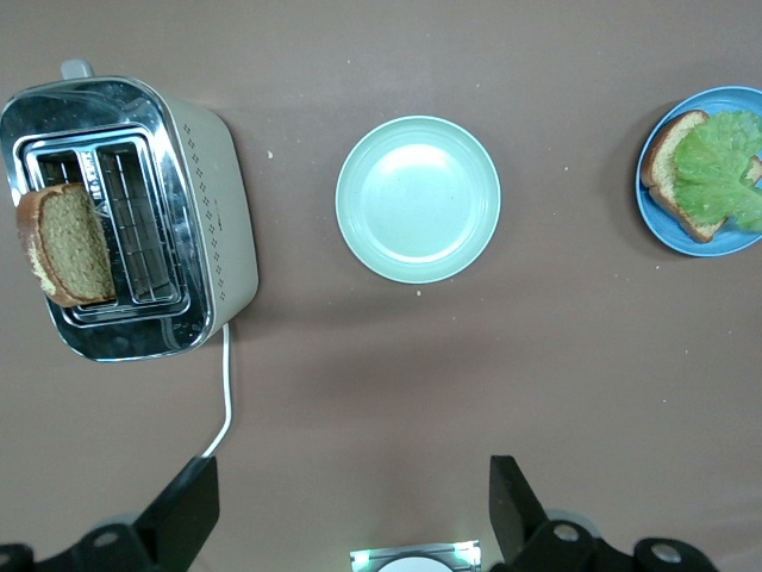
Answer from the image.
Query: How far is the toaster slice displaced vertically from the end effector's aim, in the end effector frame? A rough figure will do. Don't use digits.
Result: ten centimetres up
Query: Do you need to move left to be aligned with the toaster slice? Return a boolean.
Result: true
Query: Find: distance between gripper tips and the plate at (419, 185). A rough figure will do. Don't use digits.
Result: forty-five centimetres
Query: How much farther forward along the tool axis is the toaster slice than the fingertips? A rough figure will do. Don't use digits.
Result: twenty-three centimetres
